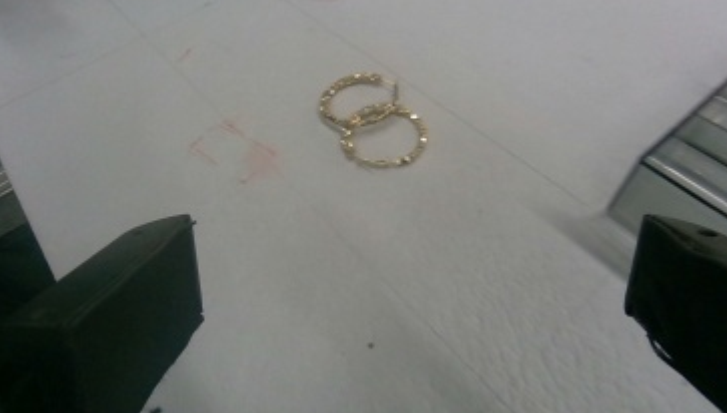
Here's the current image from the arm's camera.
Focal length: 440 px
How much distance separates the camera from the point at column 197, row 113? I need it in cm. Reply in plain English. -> The point at column 197, row 113 appears at a camera distance of 24.8 cm.
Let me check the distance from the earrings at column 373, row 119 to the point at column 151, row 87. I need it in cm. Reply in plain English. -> The straight-line distance between the earrings at column 373, row 119 and the point at column 151, row 87 is 13.9 cm.
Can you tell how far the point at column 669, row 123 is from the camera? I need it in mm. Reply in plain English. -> The point at column 669, row 123 has a depth from the camera of 219 mm.
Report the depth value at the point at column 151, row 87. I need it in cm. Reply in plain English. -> The z-distance from the camera to the point at column 151, row 87 is 26.3 cm.
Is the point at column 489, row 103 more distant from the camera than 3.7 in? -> Yes
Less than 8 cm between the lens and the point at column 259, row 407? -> No
